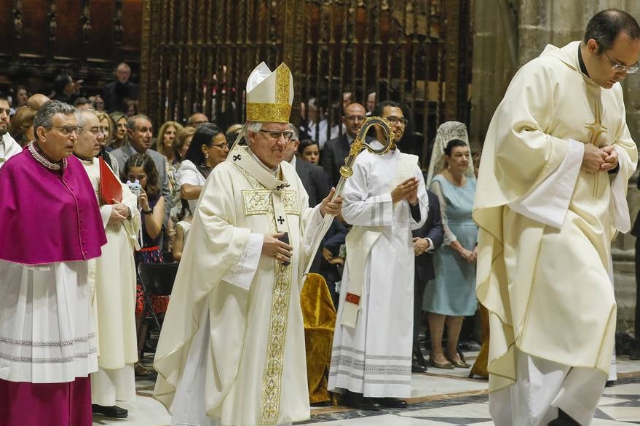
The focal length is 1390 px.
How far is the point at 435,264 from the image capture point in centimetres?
1000

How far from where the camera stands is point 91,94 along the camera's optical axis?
16.5 meters

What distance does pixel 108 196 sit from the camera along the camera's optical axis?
736 cm

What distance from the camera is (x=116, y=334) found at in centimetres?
716

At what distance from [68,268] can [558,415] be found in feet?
7.23

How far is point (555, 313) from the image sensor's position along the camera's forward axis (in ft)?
19.5

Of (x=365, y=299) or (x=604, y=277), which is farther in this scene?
(x=365, y=299)

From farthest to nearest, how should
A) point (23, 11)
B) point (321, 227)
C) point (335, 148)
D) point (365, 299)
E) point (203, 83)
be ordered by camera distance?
point (23, 11)
point (203, 83)
point (335, 148)
point (365, 299)
point (321, 227)

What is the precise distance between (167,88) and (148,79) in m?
0.21

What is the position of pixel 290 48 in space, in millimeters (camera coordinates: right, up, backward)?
(-247, 1400, -11759)

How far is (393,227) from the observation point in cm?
827

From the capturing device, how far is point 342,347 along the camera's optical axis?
8166 millimetres

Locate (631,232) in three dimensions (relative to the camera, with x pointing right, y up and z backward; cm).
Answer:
(234, -15, -1053)

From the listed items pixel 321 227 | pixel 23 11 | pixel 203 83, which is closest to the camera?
pixel 321 227

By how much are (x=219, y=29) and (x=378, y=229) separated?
4.48m

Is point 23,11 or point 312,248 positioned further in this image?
point 23,11

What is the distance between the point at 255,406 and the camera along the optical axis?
558cm

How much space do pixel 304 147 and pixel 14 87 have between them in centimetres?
688

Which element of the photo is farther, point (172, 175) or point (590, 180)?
point (172, 175)

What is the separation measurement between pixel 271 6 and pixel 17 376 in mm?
6544

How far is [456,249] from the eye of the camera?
10036 mm

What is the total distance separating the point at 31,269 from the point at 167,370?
2.48 feet

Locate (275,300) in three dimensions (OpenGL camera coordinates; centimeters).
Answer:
(-19, -37, -578)
